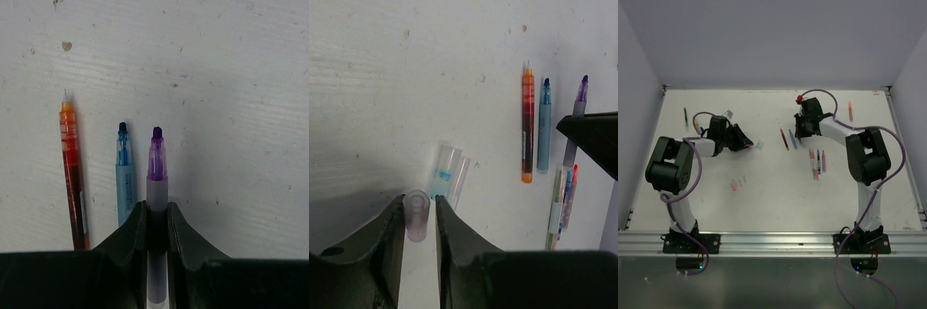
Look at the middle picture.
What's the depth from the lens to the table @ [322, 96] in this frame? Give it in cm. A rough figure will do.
approximately 11 centimeters
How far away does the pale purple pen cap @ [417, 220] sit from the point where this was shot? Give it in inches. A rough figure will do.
approximately 5 inches
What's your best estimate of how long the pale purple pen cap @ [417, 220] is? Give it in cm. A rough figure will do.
approximately 3 centimeters
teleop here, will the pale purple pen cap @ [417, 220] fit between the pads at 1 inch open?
yes
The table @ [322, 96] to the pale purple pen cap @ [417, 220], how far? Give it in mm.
approximately 77 millimeters
